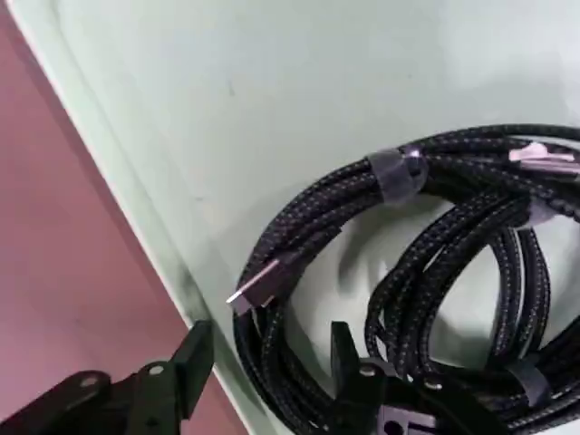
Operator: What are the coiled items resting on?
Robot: A pale, whitish-green tray
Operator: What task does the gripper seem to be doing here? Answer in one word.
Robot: Grasping
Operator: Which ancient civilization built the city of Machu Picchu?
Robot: The Inca civilization built Machu Picchu.
Operator: How much farther than pixel (381, 381) is pixel (334, 271) from the camera in cm? Number only.
Robot: 7.1
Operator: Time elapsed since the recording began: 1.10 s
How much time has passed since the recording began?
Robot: 1.10 s
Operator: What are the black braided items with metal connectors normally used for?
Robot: Charging devices or transferring data
